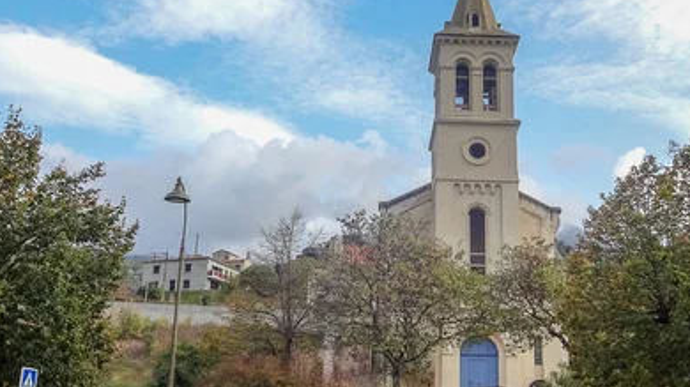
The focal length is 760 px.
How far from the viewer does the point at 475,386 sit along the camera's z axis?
26.9m

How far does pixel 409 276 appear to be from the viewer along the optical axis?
77.3ft

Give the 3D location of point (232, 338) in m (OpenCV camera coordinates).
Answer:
(-4.43, 5.77, 30.40)

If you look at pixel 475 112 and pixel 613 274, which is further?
pixel 475 112

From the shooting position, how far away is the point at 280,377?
19035 mm

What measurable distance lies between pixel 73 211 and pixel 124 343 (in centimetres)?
2307

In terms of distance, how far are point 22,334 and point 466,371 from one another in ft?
55.2

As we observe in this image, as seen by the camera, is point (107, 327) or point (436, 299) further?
point (436, 299)

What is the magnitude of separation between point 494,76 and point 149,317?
2150 centimetres

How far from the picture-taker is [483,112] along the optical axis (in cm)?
3020

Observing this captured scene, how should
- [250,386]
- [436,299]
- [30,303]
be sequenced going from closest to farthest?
[30,303] < [250,386] < [436,299]

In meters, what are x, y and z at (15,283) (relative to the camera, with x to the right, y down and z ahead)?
(-6.17, 1.70, 14.68)

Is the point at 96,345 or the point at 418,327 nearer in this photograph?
the point at 96,345

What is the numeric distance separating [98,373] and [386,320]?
1008cm

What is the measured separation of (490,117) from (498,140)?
3.22ft

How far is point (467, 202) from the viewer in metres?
29.3

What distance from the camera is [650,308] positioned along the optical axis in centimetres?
1403

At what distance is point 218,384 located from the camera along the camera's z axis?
19.6 meters

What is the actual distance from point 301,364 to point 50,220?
10.0 meters

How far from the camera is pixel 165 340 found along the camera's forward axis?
37423 millimetres

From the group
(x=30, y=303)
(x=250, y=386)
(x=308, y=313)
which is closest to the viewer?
(x=30, y=303)

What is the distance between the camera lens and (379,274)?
78.9 ft

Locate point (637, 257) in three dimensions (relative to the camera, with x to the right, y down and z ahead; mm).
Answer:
(5519, 1199, 13919)
